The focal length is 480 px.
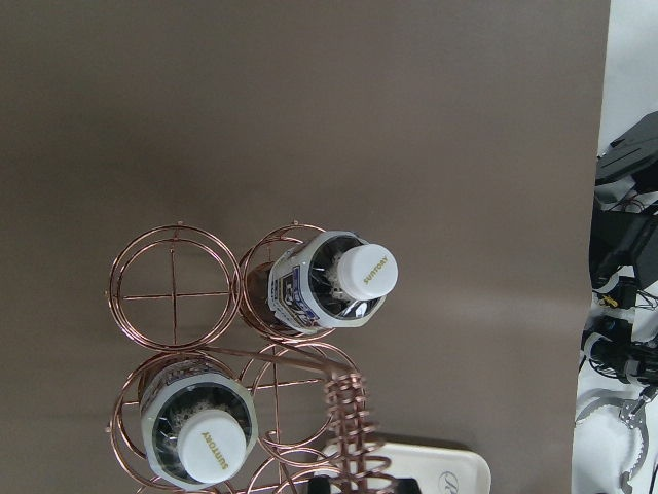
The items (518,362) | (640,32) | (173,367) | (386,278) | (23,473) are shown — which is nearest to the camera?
(386,278)

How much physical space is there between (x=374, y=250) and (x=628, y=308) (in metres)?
0.642

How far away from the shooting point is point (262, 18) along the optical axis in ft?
1.767

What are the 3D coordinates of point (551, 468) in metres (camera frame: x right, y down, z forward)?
(0.286, 0.282, 0.614)

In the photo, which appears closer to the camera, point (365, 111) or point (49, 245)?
point (49, 245)

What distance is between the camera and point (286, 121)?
542 mm

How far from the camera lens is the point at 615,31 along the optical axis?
2.644 feet

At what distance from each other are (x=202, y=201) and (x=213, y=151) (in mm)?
55

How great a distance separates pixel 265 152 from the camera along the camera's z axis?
1.751ft

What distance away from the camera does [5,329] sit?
459 mm

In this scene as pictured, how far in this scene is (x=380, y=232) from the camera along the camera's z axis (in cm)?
56.7

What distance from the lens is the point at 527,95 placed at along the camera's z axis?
24.80 inches

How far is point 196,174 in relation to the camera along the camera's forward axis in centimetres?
51.3

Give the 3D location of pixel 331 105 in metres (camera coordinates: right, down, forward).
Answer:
(0.002, -0.168, 0.557)

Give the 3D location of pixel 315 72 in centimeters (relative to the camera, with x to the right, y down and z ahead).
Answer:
(-1.7, -20.5, 55.3)

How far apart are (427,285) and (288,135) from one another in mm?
242

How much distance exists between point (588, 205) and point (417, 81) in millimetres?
290

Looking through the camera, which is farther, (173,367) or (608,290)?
(608,290)

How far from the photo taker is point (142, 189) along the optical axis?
498 millimetres

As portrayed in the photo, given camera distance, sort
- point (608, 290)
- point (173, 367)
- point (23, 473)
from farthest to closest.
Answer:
point (608, 290)
point (23, 473)
point (173, 367)

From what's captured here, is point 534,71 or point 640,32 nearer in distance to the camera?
point 534,71

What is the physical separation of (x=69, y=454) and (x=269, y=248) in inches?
11.15

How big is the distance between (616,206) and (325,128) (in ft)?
1.555
